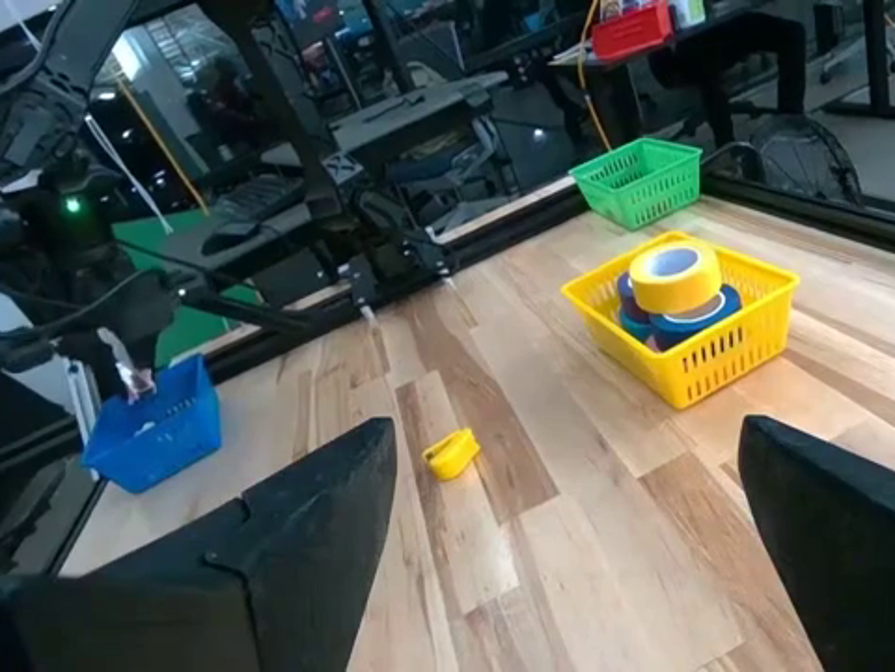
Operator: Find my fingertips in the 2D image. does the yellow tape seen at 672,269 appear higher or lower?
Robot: higher
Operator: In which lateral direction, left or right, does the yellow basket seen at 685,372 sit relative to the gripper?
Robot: right
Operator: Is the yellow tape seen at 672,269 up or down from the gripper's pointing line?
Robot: down
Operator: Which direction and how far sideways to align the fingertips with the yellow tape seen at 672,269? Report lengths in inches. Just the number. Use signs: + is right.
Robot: 3.9
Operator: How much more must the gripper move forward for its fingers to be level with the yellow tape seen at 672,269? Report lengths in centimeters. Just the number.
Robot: 32.3
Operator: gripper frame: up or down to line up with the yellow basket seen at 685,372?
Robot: down
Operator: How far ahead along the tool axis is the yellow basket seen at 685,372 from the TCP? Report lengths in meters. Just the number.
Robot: 0.255
